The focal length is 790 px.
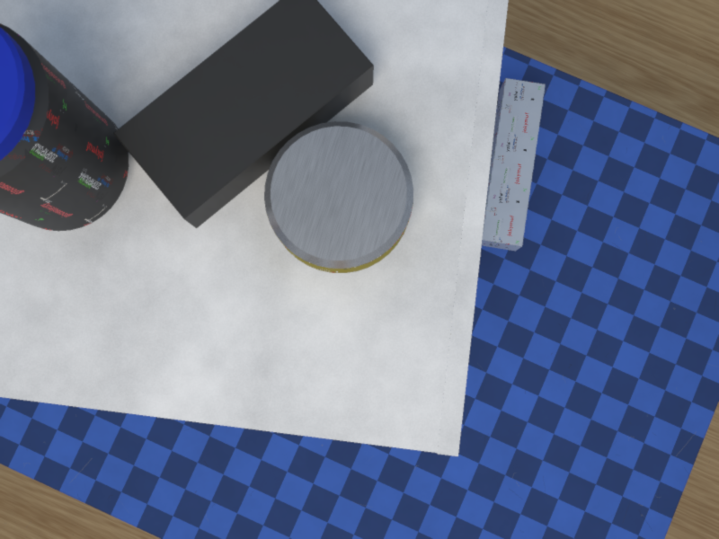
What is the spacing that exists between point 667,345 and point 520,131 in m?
0.295

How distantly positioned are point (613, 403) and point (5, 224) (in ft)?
2.214

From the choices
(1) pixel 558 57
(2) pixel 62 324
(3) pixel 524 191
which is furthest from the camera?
(1) pixel 558 57

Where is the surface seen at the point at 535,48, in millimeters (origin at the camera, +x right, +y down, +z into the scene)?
(351, -442, 1581)

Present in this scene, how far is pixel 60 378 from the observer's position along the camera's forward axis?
0.470 m

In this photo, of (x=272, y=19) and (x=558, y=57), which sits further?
(x=558, y=57)

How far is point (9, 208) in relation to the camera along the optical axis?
1.318 feet

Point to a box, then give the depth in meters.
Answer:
[245,106], 0.451 meters

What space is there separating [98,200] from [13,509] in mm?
1255

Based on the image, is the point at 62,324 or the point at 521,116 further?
the point at 521,116

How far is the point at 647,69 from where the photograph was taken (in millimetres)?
1575

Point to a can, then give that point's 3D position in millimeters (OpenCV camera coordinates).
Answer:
(339, 197), at (-11, -41, 446)

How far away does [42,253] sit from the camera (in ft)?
1.570

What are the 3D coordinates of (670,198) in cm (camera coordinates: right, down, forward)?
(36.0, -8.2, 91.9)

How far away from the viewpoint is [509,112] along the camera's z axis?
0.889m

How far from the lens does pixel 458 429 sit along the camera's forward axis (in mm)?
466

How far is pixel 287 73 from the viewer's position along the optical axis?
0.453 metres

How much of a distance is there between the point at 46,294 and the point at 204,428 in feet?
1.477

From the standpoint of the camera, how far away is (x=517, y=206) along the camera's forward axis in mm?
878
